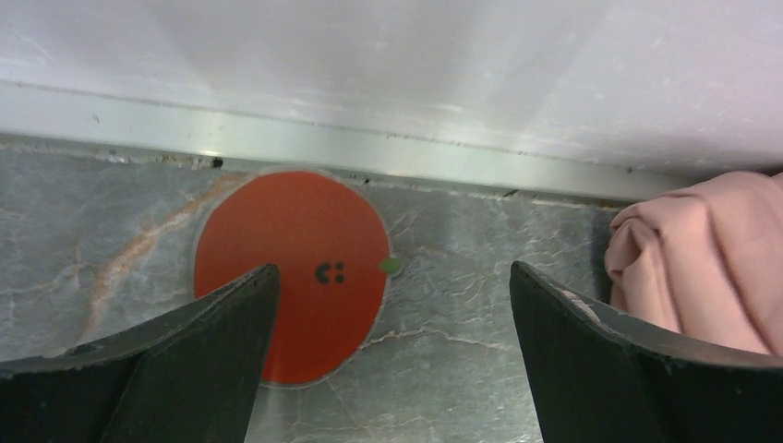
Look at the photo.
In the gripper's forward direction, the gap from the tips to the red coaster at (295, 221) measures 1.0 inches.
The along-axis distance from the fingertips to the pink cloth at (694, 254) works out to 0.5 inches.
To be in line with the red coaster at (295, 221), the fingertips should slide 1.6 inches to the left.
Measured against the claw, the pink cloth at (694, 254) lies right.
